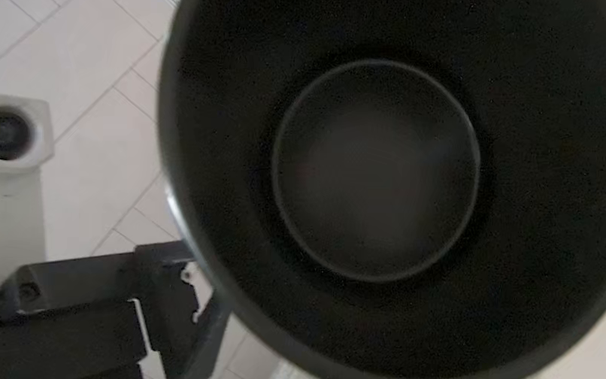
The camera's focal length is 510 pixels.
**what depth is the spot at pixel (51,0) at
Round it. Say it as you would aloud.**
Eighty centimetres.

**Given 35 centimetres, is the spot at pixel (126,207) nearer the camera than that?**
No.

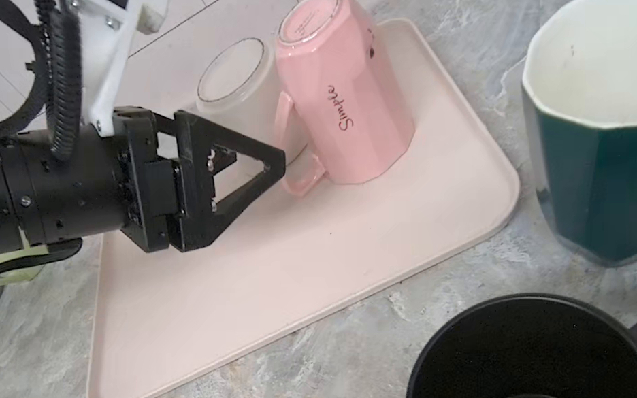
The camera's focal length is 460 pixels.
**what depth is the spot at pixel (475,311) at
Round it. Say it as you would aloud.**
Eighteen centimetres.

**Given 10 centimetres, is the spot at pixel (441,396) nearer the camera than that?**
No.

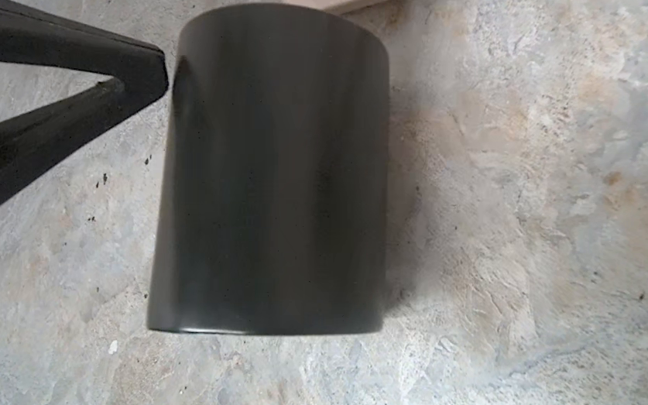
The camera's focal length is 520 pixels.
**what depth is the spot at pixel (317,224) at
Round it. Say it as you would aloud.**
Seventeen centimetres.

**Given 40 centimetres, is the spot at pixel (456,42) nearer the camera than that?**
Yes.

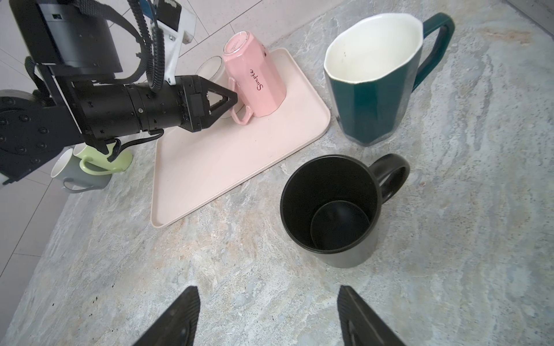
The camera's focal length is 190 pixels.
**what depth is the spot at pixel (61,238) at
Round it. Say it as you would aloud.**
Fifty-seven centimetres.

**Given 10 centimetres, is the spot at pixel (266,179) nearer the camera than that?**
No.

